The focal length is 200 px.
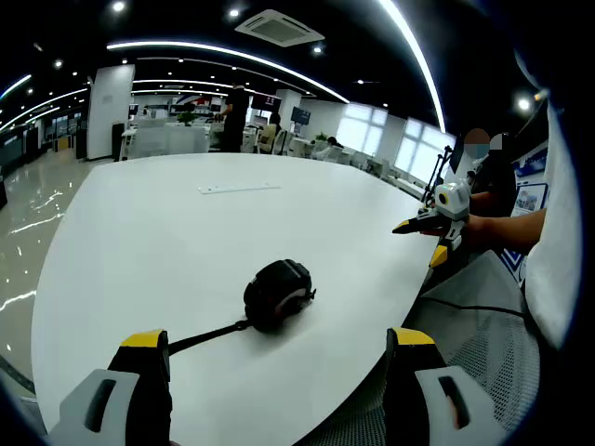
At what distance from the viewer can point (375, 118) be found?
15.720 ft

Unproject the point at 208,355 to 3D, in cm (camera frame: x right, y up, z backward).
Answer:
(-9.0, -13.9, -18.5)

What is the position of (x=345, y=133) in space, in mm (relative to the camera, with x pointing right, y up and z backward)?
(1937, 3348, -5606)

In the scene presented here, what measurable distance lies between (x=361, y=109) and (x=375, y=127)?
834 mm

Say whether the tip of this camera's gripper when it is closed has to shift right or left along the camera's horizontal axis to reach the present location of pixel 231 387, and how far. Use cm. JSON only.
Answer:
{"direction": "left", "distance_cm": 6.3}

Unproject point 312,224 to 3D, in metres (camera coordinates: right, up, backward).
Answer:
(0.069, 0.029, -0.509)

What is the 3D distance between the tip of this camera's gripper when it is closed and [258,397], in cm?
12.5

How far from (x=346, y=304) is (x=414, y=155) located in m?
5.61

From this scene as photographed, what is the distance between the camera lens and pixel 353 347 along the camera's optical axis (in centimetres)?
23.0

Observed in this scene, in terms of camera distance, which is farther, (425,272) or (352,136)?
(352,136)

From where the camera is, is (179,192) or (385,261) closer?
(385,261)

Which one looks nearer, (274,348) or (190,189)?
(274,348)

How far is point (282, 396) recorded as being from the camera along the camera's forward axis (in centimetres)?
16.2

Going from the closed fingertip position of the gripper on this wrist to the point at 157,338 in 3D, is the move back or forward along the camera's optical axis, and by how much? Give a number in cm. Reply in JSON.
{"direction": "back", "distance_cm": 3.9}

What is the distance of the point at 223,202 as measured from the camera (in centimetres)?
50.6

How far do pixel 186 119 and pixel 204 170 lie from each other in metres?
4.82

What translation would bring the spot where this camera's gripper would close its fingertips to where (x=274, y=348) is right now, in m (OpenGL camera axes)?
(-0.018, -0.081, -0.098)

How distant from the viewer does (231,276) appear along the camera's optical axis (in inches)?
11.84

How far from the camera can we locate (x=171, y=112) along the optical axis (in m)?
4.92

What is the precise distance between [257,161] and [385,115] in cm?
567.4

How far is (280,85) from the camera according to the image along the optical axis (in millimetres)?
5685

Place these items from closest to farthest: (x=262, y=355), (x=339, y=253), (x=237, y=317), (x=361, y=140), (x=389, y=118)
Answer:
(x=262, y=355)
(x=237, y=317)
(x=339, y=253)
(x=389, y=118)
(x=361, y=140)

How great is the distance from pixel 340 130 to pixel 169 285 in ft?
22.40

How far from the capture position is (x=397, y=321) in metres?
0.28

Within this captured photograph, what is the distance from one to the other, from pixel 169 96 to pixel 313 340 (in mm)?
7972

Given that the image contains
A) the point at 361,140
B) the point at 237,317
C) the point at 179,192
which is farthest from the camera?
the point at 361,140

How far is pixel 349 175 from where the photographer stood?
4.117 feet
